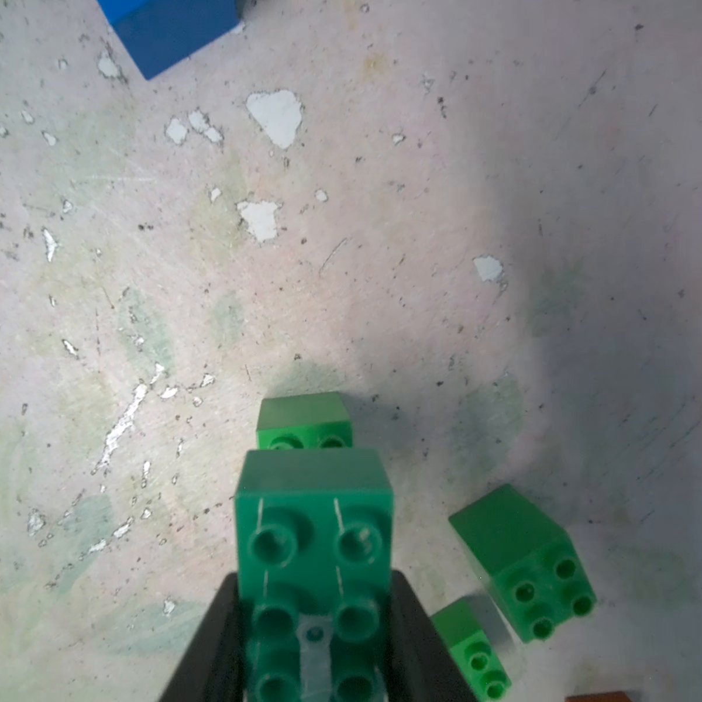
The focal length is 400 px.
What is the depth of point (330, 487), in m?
0.081
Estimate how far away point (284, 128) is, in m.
0.151
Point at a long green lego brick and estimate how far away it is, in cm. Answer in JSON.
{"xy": [519, 544], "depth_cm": 14.8}
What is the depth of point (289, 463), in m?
0.091
